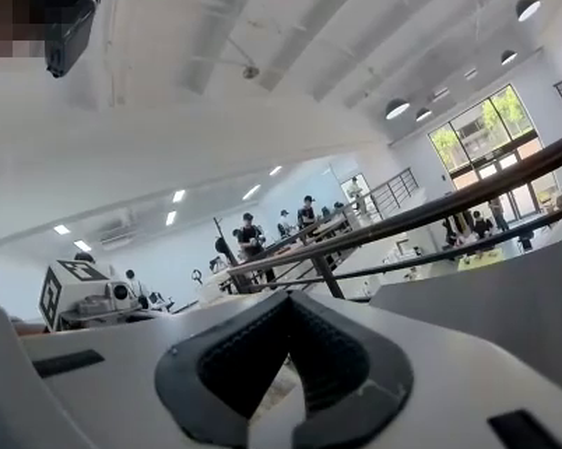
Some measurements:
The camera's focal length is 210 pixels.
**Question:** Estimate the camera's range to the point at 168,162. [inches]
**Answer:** 97.1 inches.

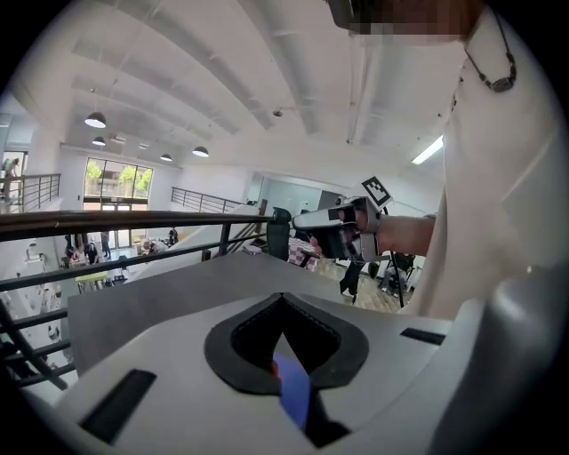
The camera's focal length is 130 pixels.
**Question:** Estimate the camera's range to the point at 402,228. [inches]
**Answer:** 7.5 inches.

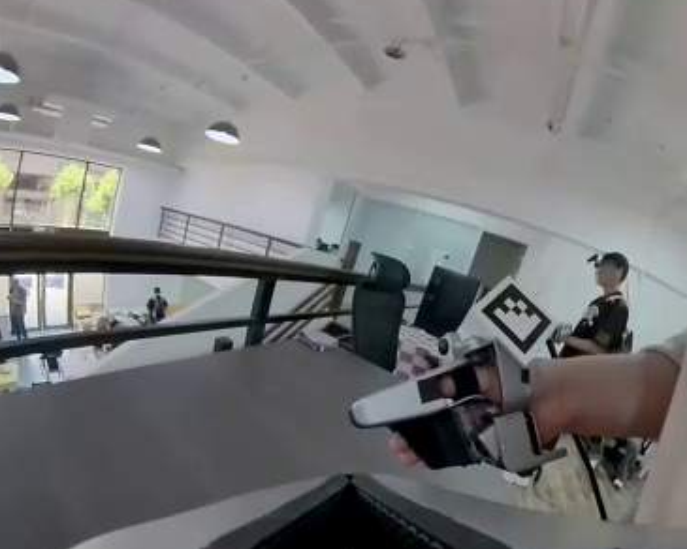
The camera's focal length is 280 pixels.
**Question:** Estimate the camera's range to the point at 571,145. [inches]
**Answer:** 111.8 inches.

